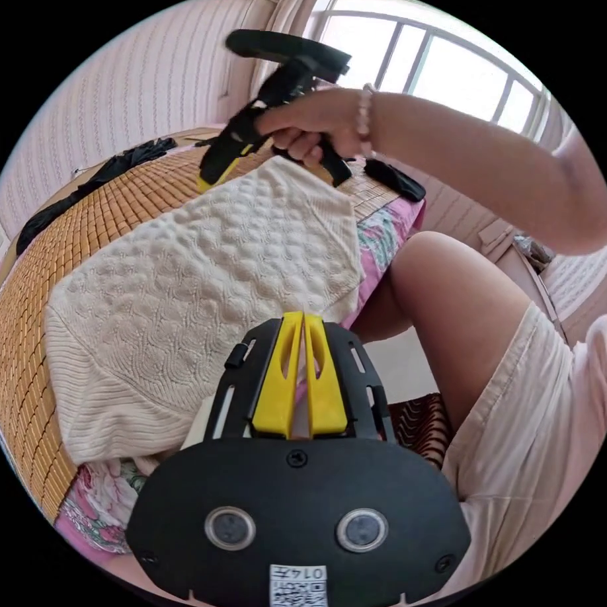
Q: Tell me the distance between the beige knitted coat seen at (203, 280) and the point at (248, 189).
a. 23.0 centimetres
b. 34.5 centimetres
A: a.
Q: Determine the distance from the point at (438, 413) to the point at (440, 365).
a. 12.7 centimetres
b. 18.1 centimetres
c. 25.8 centimetres
d. 8.9 centimetres
A: d.
Q: Figure out the depth difference between the point at (248, 189) and the closer point at (440, 365)
a. 2.6 centimetres
b. 4.0 centimetres
c. 1.7 centimetres
d. 6.1 centimetres
A: d.
